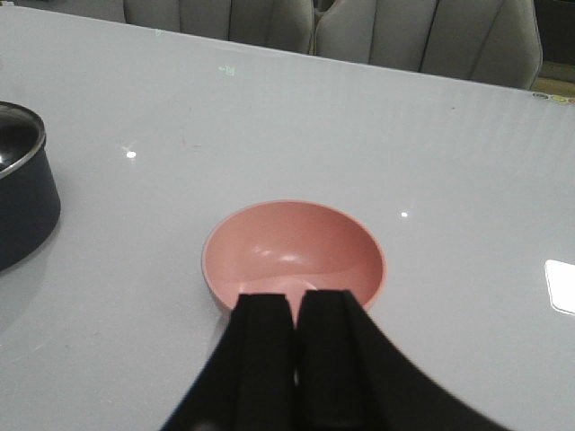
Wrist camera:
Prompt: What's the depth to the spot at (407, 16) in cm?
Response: 103.2 centimetres

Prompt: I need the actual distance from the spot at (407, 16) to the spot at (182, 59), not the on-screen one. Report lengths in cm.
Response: 54.9 centimetres

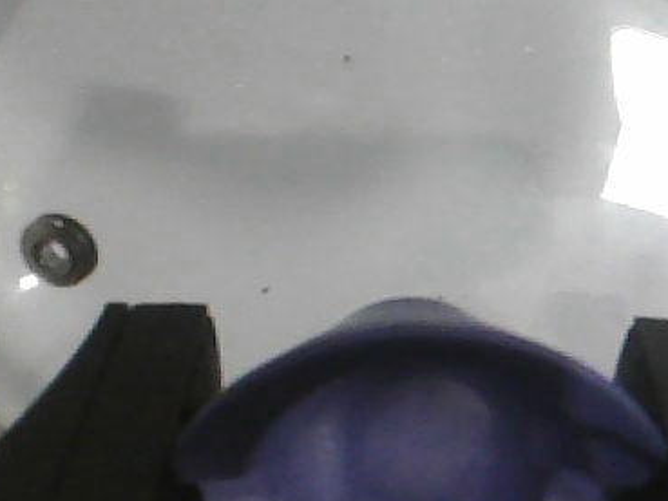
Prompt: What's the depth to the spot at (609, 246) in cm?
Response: 16.3 centimetres

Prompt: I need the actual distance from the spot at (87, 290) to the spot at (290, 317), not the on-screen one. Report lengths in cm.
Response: 3.8 centimetres

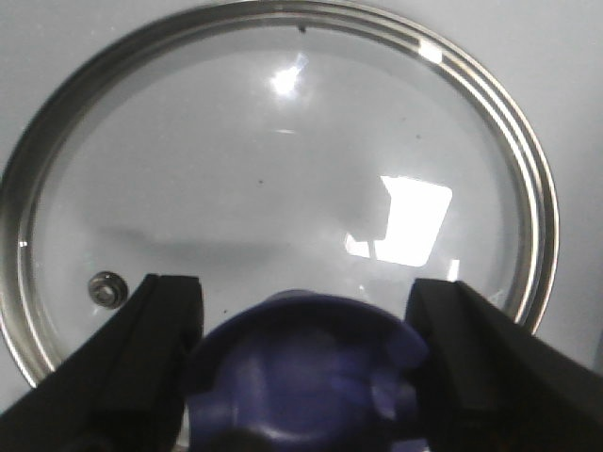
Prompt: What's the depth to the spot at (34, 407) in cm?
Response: 6.9 centimetres

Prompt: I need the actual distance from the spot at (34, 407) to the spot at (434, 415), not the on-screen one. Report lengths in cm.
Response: 6.7 centimetres

